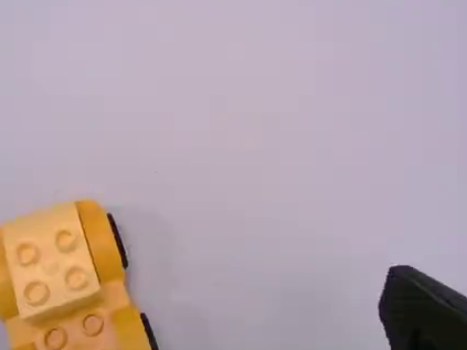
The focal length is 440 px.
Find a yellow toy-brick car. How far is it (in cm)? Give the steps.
Location: (53, 265)
Edge pixels: (2, 321), (129, 295)
Size in the image = √((129 − 2)² + (321 − 295)²) = 130 px
Real size ≈ 5.3 cm
Depth = focal length × real size / size in the image = 440 × 5.3 / 130 = 17.9 cm
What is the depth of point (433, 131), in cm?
26.5
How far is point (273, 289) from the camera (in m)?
0.212
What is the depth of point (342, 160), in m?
0.250
